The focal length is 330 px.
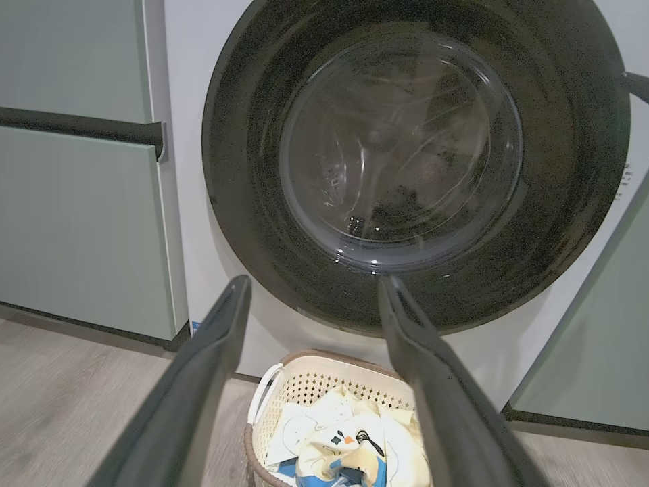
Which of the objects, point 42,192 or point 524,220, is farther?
point 42,192

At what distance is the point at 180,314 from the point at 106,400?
0.22m

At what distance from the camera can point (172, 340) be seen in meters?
0.69

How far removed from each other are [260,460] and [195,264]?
0.32m

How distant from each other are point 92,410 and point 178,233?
38.6 centimetres

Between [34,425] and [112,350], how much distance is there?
18.9 centimetres

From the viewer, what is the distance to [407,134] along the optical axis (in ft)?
1.39

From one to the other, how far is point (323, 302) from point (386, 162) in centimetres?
21.9

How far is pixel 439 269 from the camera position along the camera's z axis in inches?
18.44

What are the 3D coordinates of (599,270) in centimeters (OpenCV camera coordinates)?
(37.2, 3.7, 44.7)

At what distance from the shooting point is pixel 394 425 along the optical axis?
471 millimetres

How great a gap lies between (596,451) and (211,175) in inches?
34.25

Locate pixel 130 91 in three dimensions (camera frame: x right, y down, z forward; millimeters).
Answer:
(-256, -201, 419)

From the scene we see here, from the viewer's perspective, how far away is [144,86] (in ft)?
1.35

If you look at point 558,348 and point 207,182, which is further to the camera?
point 558,348

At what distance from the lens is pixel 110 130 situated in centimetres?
45.6

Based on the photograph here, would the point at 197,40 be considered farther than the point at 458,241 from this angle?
No

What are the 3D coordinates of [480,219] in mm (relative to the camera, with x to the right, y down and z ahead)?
(208, -32, 445)

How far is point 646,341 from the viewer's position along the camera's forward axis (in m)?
0.49

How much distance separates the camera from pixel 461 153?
415 mm

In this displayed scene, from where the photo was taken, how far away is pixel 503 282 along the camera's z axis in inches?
17.11
